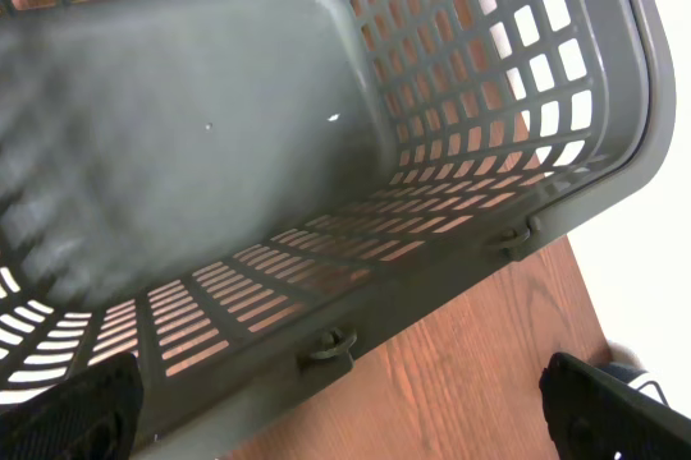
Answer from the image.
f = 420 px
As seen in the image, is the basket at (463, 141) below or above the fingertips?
above
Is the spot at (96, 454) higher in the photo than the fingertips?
no
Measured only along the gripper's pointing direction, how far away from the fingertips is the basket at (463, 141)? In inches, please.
12.0 in
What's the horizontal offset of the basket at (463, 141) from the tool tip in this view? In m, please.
0.114 m to the right
